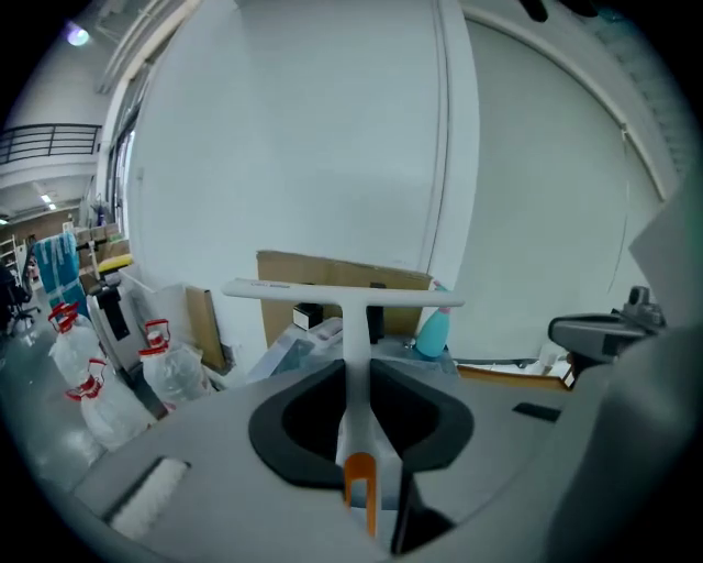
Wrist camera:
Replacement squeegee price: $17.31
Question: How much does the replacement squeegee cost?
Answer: The replacement squeegee costs $17.31.

Question: Would the handle seen at (x=354, y=350) be more than 0.05 m from the camera in this shot? Reply YES or NO.
Answer: YES

Question: Give me the depth of the point at (x=441, y=346).
Answer: Roughly 0.419 m.

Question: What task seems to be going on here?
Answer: Holding a T-shaped cleaning tool, perhaps to wipe something

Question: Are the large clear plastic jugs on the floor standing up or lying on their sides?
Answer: The jugs are standing upright.

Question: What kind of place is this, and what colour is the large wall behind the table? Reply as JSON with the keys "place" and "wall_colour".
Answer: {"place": "indoor workshop or lab", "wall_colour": "white"}

Question: Who is nearer to the camera, the point at (x=454, y=321) or the point at (x=347, y=163)?
Answer: The point at (x=347, y=163), by the look of it.

